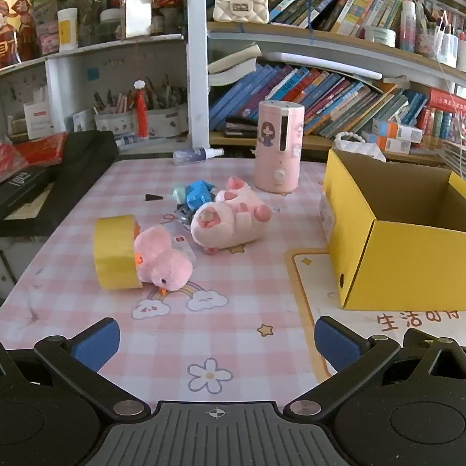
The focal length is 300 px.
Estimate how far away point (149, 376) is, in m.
0.257
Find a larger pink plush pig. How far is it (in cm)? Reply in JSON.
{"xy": [228, 220], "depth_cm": 37.8}
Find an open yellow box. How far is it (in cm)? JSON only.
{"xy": [418, 259], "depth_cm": 27.2}
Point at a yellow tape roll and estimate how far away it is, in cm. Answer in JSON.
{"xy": [114, 253], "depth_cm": 30.0}
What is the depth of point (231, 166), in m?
0.670
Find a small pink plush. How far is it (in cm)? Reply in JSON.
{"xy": [162, 260], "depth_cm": 32.7}
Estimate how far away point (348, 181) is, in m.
0.327
